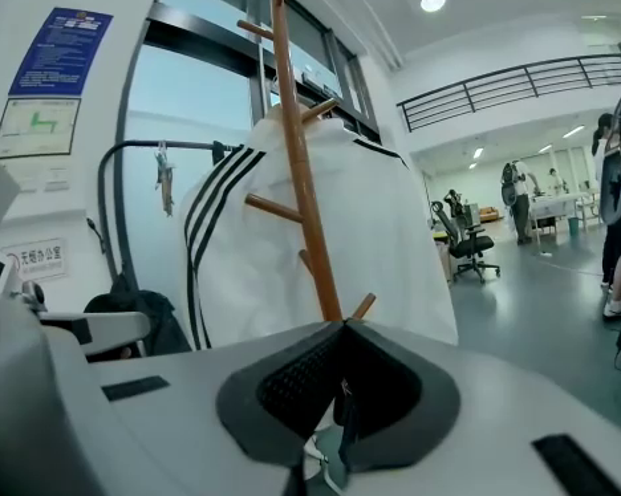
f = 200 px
**Question:** For the log: distance between the jacket at (374, 234) and point (470, 141) (cm)? Digits only.
**Answer:** 488

**Question:** How far does point (244, 126) lie from the point of view of this shot (cm)? Digits only.
**Answer:** 130

**Question:** Which object, point (470, 141) or the jacket at (374, 234), has more distance to the camera?
**Answer:** point (470, 141)

